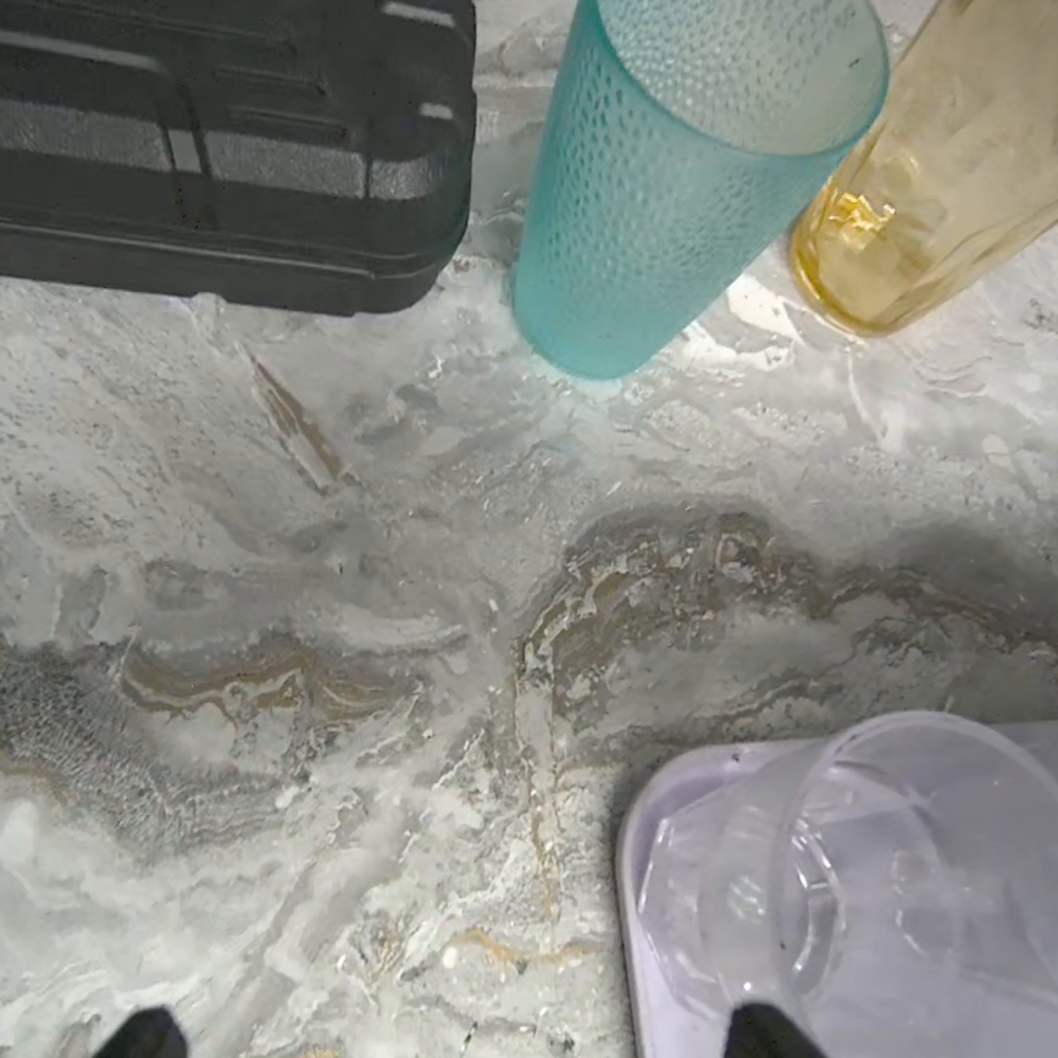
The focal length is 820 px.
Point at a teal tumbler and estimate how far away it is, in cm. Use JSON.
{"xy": [712, 40], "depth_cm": 23.2}
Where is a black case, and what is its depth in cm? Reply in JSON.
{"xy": [158, 97], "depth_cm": 21.7}
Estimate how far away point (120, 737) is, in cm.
23.4
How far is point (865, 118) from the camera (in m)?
0.20
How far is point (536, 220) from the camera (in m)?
0.25
